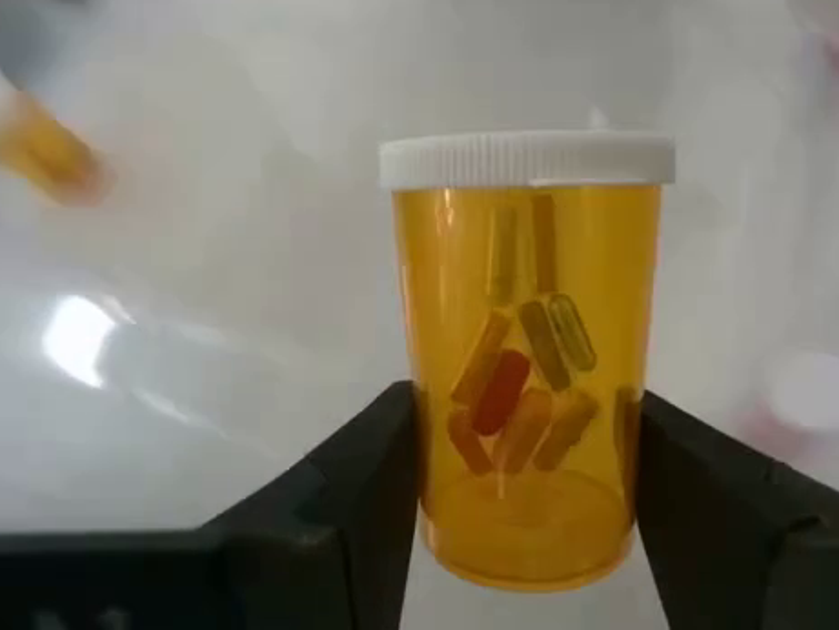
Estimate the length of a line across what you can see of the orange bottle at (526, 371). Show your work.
True span ≈ 6.7 cm
Opposite edges: (526, 132), (526, 590)
Span in the image = 590 - 132 = 458 px
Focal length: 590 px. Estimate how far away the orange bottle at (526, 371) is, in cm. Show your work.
Distance from the camera = focal length · true span / span in the image = 590 · 6.7 / 458 = 8.6 cm
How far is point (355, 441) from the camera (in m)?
0.08
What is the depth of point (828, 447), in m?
0.23
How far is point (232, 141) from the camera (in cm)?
35.2
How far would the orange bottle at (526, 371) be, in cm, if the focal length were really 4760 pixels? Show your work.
Distance from the camera = focal length · true span / span in the image = 4760 · 6.7 / 458 = 69.6 cm
